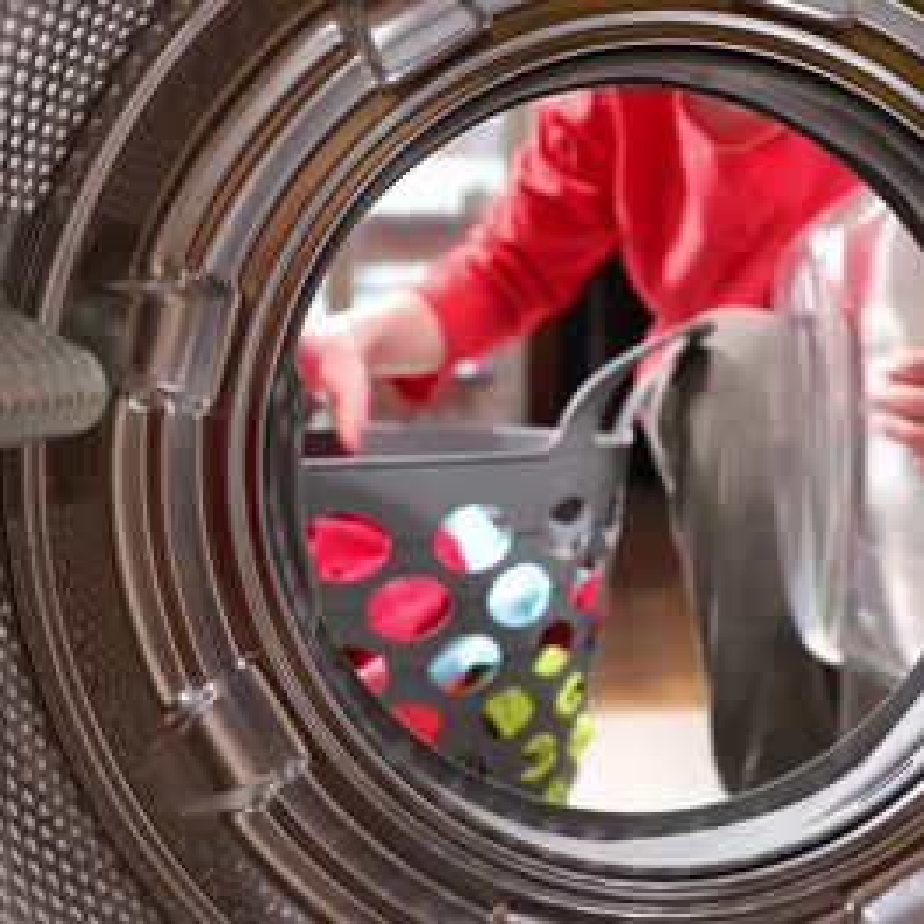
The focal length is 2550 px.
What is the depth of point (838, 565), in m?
2.517
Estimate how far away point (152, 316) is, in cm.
165.8
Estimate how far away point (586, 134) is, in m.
2.845
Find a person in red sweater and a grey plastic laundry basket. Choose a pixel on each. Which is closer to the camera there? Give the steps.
Person in red sweater: at (705, 411), depth ≈ 257.9 cm
Grey plastic laundry basket: at (481, 572), depth ≈ 220.7 cm
Comparison: 220.7 < 257.9
Closer: grey plastic laundry basket
